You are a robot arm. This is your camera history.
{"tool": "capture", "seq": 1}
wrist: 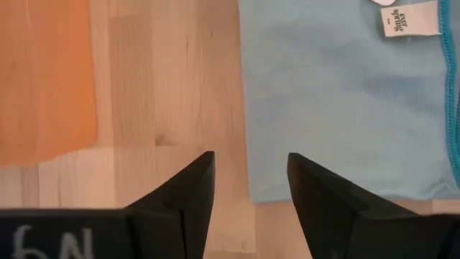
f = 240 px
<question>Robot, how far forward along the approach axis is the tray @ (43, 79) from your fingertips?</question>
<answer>roughly 0.112 meters</answer>
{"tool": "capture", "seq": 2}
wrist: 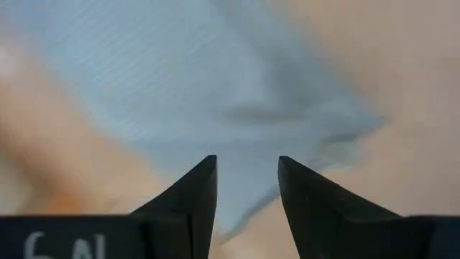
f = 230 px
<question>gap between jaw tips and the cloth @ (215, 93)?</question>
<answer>roughly 0.129 meters</answer>
